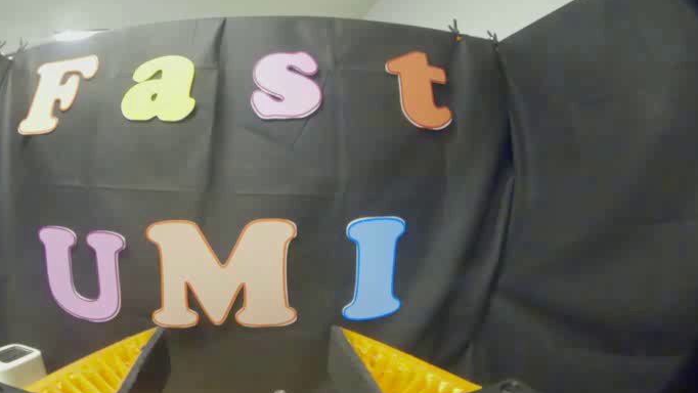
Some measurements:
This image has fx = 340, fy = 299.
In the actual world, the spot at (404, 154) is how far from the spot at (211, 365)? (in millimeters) About 819 millimeters.
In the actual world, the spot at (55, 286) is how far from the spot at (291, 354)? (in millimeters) About 661 millimeters.
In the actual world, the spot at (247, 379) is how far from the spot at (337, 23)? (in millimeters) About 1192 millimeters.
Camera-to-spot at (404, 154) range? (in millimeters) About 885 millimeters.
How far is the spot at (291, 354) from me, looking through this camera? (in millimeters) About 758 millimeters.
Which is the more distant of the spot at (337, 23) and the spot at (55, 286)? The spot at (337, 23).
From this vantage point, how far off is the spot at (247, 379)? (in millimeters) About 721 millimeters.
